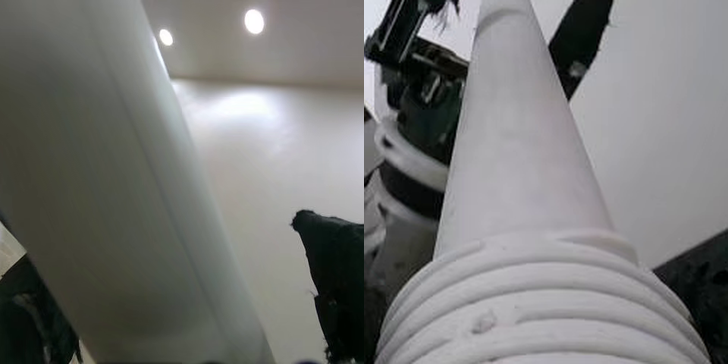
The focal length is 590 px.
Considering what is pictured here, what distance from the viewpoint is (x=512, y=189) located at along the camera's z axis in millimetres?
103

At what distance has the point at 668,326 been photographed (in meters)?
0.071

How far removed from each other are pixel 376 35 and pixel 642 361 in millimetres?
207

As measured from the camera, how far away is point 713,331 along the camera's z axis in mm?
81

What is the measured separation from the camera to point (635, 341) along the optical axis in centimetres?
6.5

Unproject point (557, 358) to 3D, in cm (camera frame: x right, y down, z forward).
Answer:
(0.1, 1.9, 6.2)

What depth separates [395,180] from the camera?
0.844 feet

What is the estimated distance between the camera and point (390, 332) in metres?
0.077

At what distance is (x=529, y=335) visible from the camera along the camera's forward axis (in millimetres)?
64

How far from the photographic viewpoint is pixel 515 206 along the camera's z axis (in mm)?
97

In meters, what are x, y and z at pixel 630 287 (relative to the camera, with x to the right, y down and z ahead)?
(0.010, 0.013, 0.074)

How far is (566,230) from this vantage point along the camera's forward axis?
8.5cm

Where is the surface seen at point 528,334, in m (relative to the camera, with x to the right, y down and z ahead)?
(-0.002, 0.017, 0.064)
